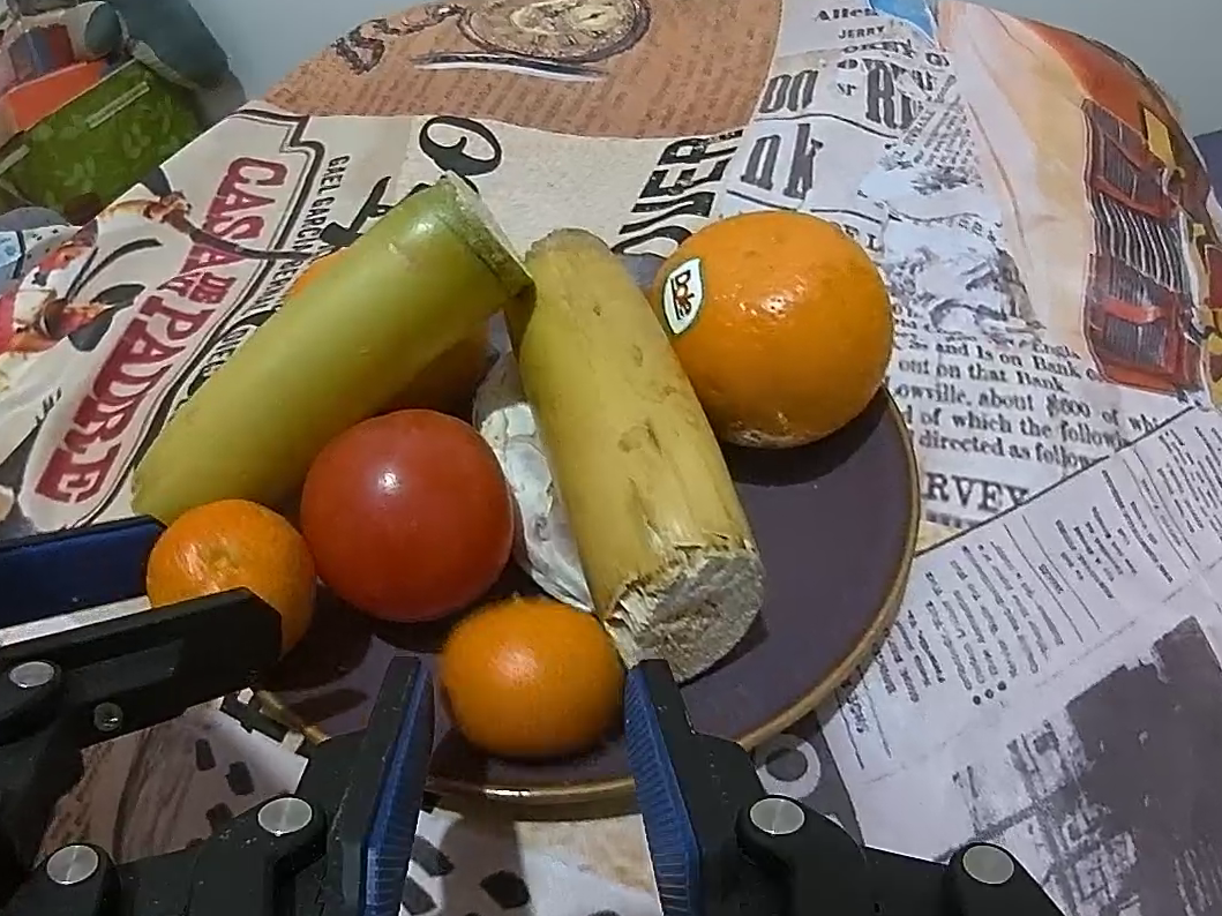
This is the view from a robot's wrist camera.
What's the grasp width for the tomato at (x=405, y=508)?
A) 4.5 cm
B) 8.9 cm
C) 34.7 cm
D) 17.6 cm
A) 4.5 cm
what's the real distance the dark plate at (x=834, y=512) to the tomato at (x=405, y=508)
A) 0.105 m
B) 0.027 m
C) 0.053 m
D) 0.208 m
A) 0.105 m
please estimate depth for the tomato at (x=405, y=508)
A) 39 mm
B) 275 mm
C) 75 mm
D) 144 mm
D) 144 mm
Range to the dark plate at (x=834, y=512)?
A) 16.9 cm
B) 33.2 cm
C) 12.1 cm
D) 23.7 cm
A) 16.9 cm
